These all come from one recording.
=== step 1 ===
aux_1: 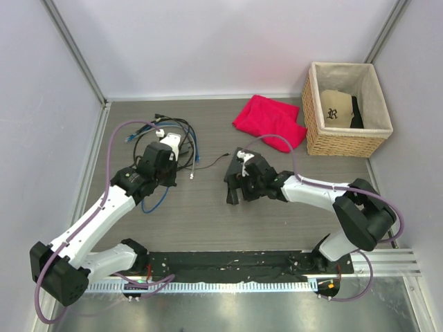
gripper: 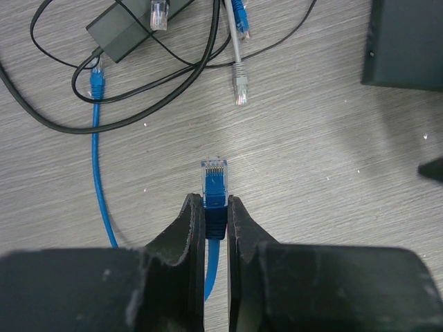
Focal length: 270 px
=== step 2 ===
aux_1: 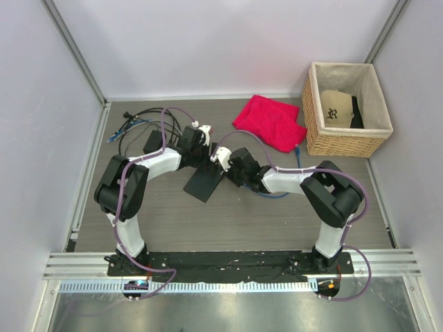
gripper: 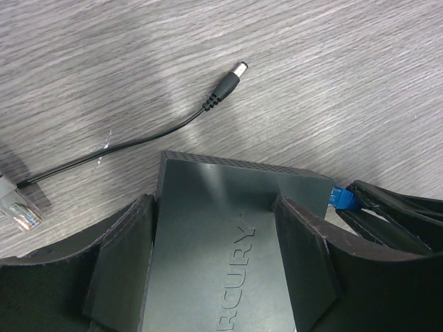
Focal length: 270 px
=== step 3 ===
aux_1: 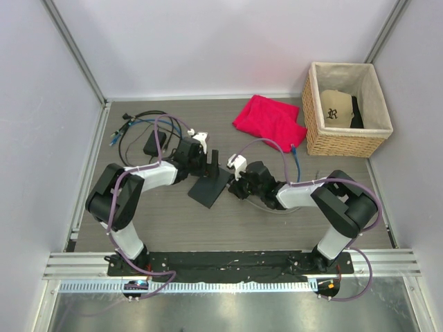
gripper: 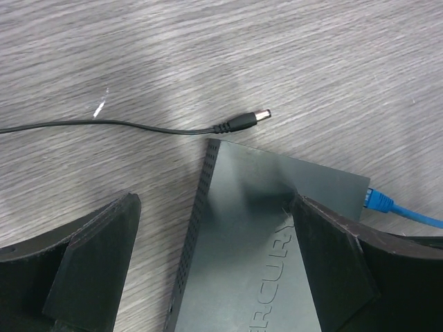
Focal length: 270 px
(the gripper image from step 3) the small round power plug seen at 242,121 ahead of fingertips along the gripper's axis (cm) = 4
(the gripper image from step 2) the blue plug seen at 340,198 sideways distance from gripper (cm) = right 8
